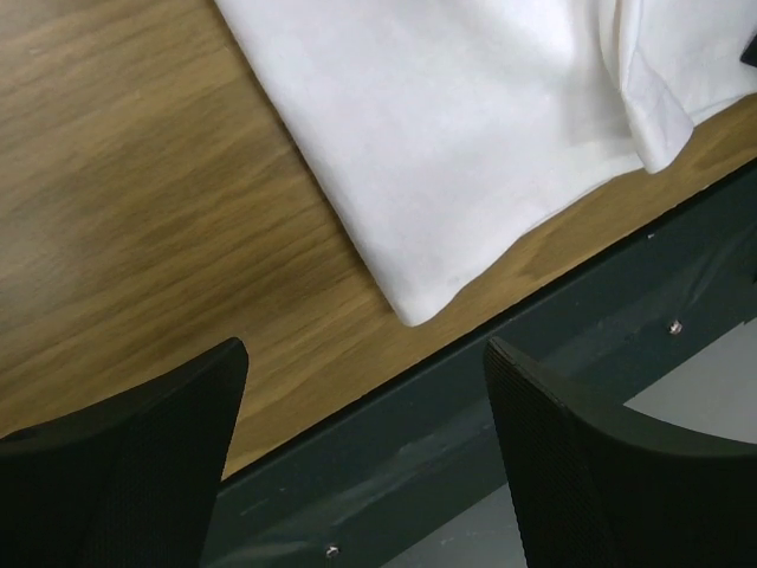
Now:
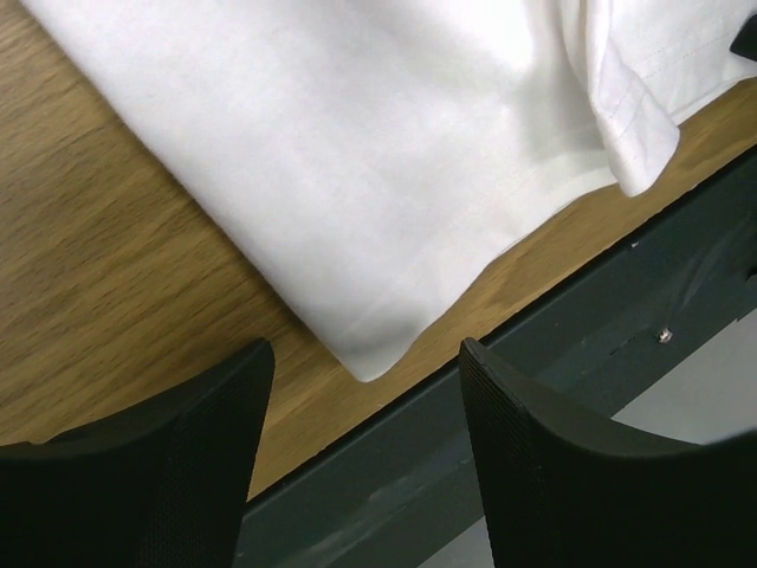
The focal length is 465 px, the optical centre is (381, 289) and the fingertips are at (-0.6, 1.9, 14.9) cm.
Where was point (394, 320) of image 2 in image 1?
[441, 271]
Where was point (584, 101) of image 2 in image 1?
[615, 94]
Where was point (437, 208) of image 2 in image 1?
[484, 177]
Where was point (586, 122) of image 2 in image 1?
[615, 114]
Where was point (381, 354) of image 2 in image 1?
[428, 302]
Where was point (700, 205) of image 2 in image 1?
[712, 205]
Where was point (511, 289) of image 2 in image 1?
[540, 263]
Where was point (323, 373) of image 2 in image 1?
[375, 318]
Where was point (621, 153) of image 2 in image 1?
[645, 134]
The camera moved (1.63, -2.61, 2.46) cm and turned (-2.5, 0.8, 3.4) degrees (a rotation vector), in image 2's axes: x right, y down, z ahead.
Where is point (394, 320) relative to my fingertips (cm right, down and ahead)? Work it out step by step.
In image 1: (441, 271)
Lens distortion: small
Without the rotation = (441, 271) rotated by (2.5, -0.8, -3.4) degrees = (433, 247)
Parallax in y = 247 - 320 = -73 px
Pixels from centre = 247 - 289 = -42 px
Depth = (focal length · move down - pixels from centre · move ahead) / parallax = (465 · (-2.61) - (-42) · 2.46) / (-73) = (-1213.65 - (-103.32)) / (-73) = -1110.33 / (-73) = 15.2 cm
Right of the camera = (x - centre x) · depth / focal length = (394 - 381) · 15.2 / 465 = 0.4 cm
Down from the camera = (y - centre y) · depth / focal length = (320 - 289) · 15.2 / 465 = 1.0 cm
Offset = (right, down, depth) - fingertips = (0.4, 1.0, 15.2) - (-0.6, 1.9, 14.9) = (1.0, -0.9, 0.3) cm
Between the fingers? maybe
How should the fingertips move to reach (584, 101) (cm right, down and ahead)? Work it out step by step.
In image 1: (615, 94)
Lens distortion: small
Without the rotation = (615, 94) rotated by (2.5, -0.8, -3.4) degrees = (599, 57)
Parallax in y = 57 - 101 = -44 px
Pixels from centre = 57 - 289 = -232 px
Depth = (focal length · move down - pixels from centre · move ahead) / parallax = (465 · (-2.61) - (-232) · 2.46) / (-44) = (-1213.65 - (-570.72)) / (-44) = -642.93 / (-44) = 14.6 cm
Right of the camera ≈ 6.4 cm
Down from the camera ≈ -6.0 cm
Offset = (right, down, depth) - fingertips = (6.4, -6.0, 14.6) - (-0.6, 1.9, 14.9) = (7.0, -7.9, -0.3) cm
Between the fingers? no
